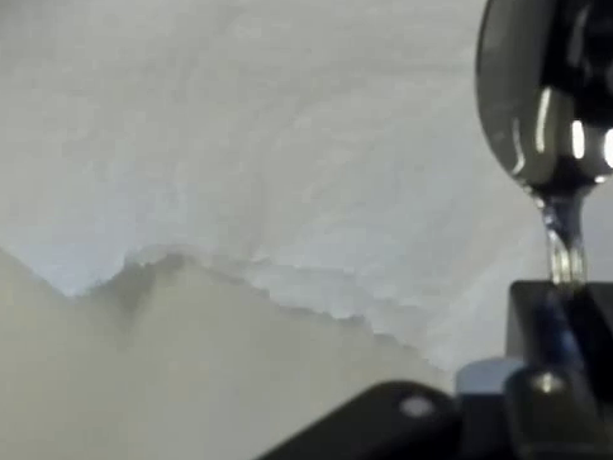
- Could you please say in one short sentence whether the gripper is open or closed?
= The gripper looks closed on a thin, shiny handle.
- How far off is point <504, 32> from the spoon at <575, 34>, in centimeters? Leave out the unit.
= 1.3
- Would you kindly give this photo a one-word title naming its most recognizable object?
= Spoon
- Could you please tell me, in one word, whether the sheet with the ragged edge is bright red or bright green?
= White
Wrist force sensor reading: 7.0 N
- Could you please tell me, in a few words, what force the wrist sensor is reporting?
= It reads 7.0 N.
- What distance is the spoon at <575, 34> from the camera at, in centimeters? Leave out the unit.
= 15.6
- Given point <504, 32> and point <293, 77>, return the one farther from the camera.
= point <293, 77>
- What distance separates point <124, 147> from the camera, in centimeters? Leave out the unit.
= 22.8
